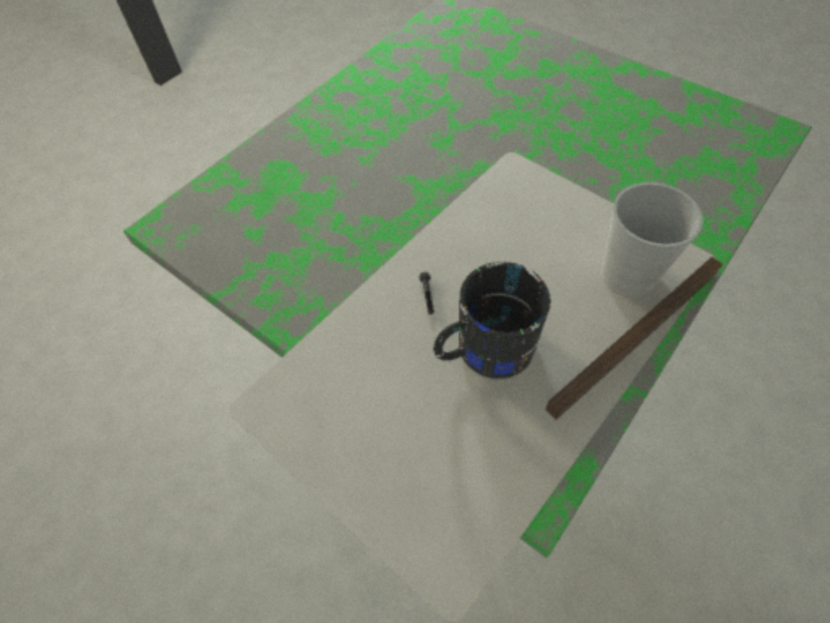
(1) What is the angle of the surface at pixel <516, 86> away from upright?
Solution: 90°.
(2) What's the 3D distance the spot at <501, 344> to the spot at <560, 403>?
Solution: 89 millimeters.
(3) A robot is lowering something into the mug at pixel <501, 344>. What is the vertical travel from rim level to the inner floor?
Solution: 91 millimeters.
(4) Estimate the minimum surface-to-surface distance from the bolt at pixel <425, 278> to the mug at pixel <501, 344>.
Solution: 37 millimeters.
